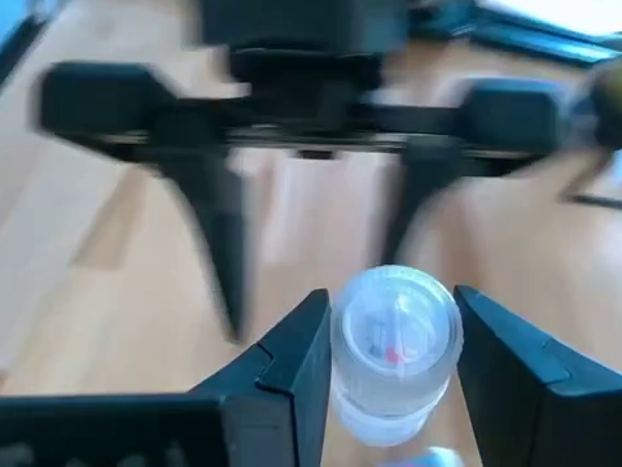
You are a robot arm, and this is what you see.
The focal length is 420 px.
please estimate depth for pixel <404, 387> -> About 0.096 m.
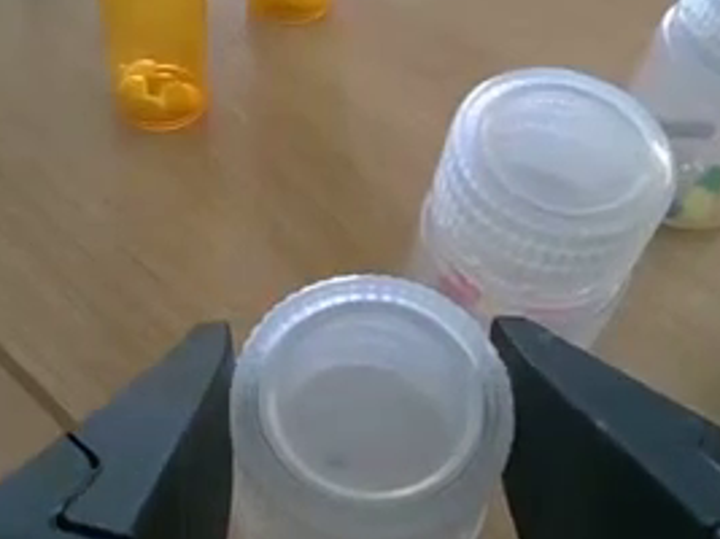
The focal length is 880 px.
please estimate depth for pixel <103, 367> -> About 0.162 m.
